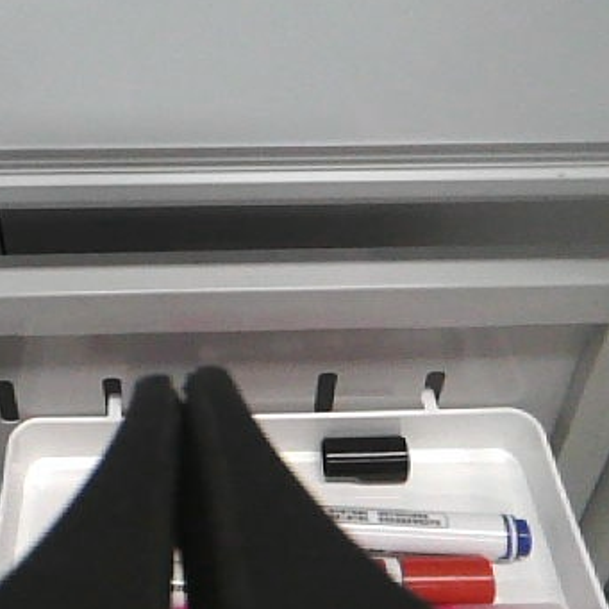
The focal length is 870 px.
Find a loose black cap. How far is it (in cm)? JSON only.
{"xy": [365, 458], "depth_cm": 32.5}
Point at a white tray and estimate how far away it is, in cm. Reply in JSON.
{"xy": [542, 495], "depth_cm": 30.9}
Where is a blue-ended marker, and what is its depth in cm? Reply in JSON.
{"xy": [424, 527], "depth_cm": 30.3}
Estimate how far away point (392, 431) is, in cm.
33.3
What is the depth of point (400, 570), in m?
0.292
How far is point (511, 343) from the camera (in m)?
0.311
